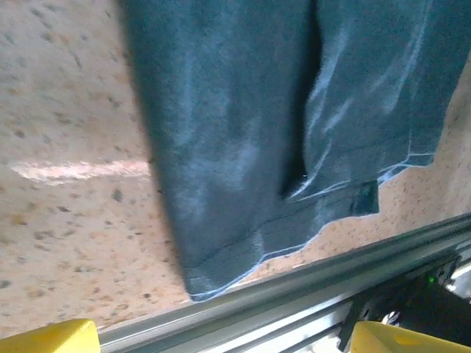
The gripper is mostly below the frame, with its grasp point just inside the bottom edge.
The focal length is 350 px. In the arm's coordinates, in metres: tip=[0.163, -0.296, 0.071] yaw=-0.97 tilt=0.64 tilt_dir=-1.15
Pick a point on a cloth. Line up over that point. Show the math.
Cloth: at (287, 105)
Spot straight below the gripper: (132, 230)
Error right in the image ≈ 0.073 m
Error up in the image ≈ 0.037 m
Image right, in the arm's axes = (cos(yaw), sin(yaw)) = (cos(-0.97), sin(-0.97)) = (0.565, -0.825)
Image up, in the arm's axes = (-sin(yaw), cos(yaw)) = (0.825, 0.565)
Move = error right × image right + error up × image up = 0.073 × (0.565, -0.825) + 0.037 × (0.825, 0.565) = (0.072, -0.039) m
Target = tip + move = (0.163, -0.296) + (0.072, -0.039) = (0.235, -0.335) m
Length of the move = √(0.072² + (-0.039)²) = 0.082 m
Lined up already (within 0.02 m)? 0.082 ≥ 0.02, so no
